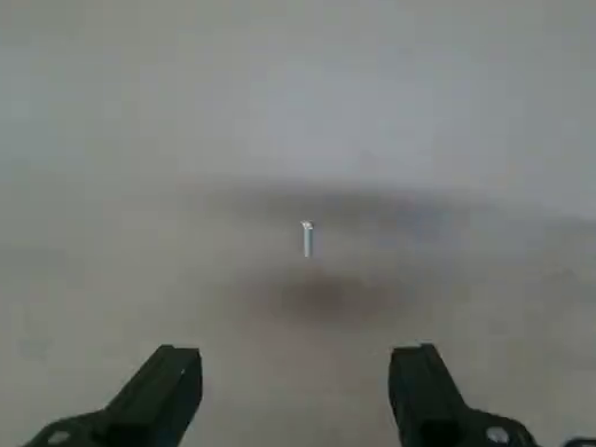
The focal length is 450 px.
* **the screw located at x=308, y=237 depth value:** 0.37 metres.
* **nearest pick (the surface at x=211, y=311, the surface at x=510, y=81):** The surface at x=510, y=81.
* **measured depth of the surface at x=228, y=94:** 0.36 metres.
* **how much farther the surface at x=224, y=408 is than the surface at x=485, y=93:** 0.06 metres.
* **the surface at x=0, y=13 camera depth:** 0.37 metres.
